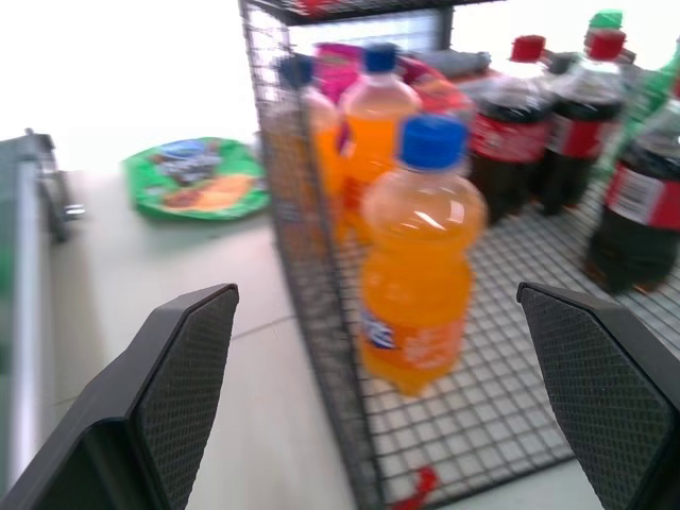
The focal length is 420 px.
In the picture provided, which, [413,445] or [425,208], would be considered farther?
[413,445]

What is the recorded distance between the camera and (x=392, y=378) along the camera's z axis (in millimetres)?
247

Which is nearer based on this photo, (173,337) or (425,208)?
(173,337)

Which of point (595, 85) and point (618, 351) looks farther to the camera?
point (595, 85)

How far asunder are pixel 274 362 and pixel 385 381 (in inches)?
2.90

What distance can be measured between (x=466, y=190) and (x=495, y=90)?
0.610 ft

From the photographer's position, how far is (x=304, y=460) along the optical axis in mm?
229

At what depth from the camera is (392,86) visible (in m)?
0.31

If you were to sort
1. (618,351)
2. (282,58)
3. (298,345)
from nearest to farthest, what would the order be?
1. (618,351)
2. (282,58)
3. (298,345)

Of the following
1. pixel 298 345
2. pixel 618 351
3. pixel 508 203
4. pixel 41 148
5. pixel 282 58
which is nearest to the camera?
pixel 618 351

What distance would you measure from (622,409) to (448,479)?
6.97 inches

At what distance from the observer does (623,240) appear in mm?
289

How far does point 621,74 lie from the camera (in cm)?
33.1

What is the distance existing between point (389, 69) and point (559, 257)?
0.682ft

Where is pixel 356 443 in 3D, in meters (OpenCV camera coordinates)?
(0.006, 0.066, 0.147)

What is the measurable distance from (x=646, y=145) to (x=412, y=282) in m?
0.19

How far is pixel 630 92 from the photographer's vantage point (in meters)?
0.33

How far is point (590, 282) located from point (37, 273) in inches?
15.53

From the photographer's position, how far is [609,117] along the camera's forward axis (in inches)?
13.06

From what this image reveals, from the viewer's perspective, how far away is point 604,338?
72 mm

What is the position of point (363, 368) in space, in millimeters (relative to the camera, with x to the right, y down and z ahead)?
(16, 73, 273)

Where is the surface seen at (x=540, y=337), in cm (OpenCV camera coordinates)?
(4.6, 1.8, 9.5)

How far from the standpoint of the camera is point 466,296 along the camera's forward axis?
0.723 feet
